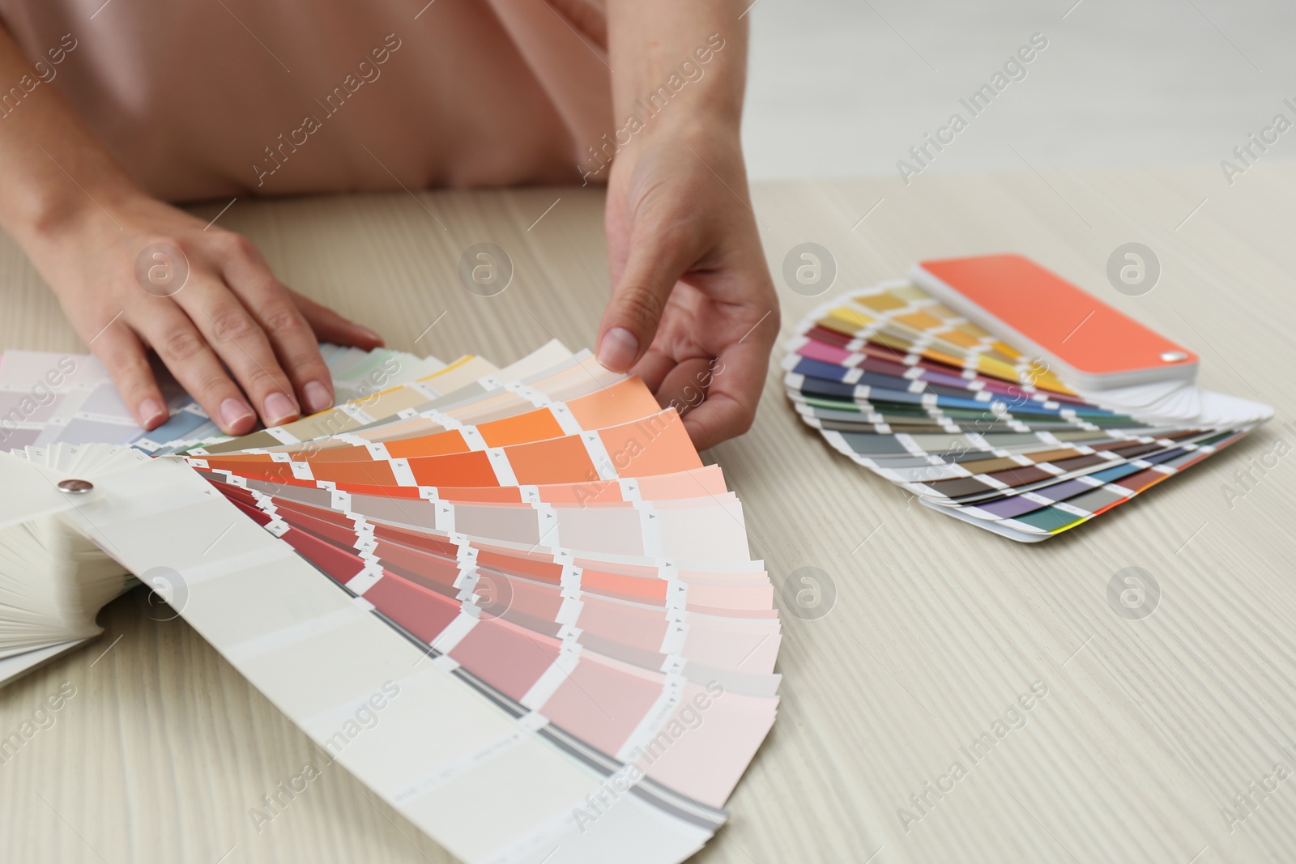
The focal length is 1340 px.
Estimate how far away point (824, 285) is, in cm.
66.6
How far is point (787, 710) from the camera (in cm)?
44.5
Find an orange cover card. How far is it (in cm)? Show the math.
Pixel: (1056, 321)
Opposite edges: (919, 265), (1191, 378)
Size in the image = √((1191 − 919)² + (378 − 265)²) = 295 px
Real size ≈ 13.5 cm
Distance = focal length × real size / size in the image = 1340 × 13.5 / 295 = 61.3 cm
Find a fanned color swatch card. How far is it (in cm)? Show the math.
Pixel: (1004, 395)
Opposite edges: (787, 356), (1265, 419)
Size in the image = √((1265 − 787)² + (419 − 356)²) = 482 px
Real size ≈ 20.8 cm
Distance = focal length × real size / size in the image = 1340 × 20.8 / 482 = 57.8 cm
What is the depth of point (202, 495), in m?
0.452
